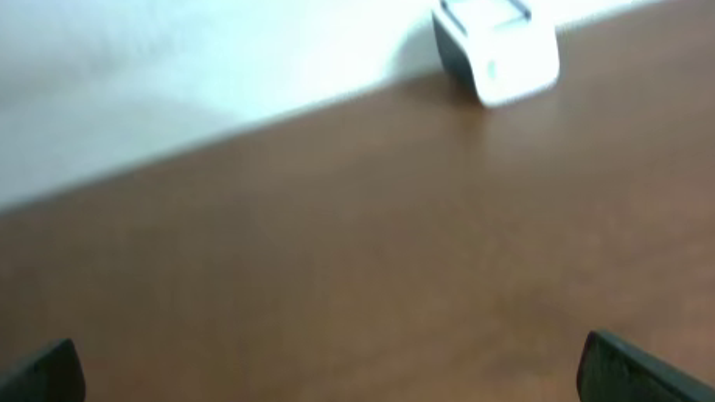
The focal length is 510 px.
- How far off is the scanner near (496, 44) from the point at (586, 86)?
- 9.9 cm or so.
- Give an estimate of the distance between the point at (353, 51) and the point at (98, 159).
- That's roughly 33.5 cm.
- Give the depth of the scanner near (496, 44) relative to the camera.
- It's 48.0 cm away.
- How much distance lies between the point at (81, 5) and the point at (8, 50), point to point?
- Estimated: 9.6 cm.
- How far does the point at (98, 159) lie from the point of view of this shot?
- The depth is 59.8 cm.
- How far away does the point at (8, 50) sit from the point where this was shot?
- 51.6 cm or so.
- How much distance separates the camera from the point at (353, 51)?
- 59.4 cm from the camera.
- how far between the point at (145, 33) and the point at (594, 253)
- Just about 48.8 cm.
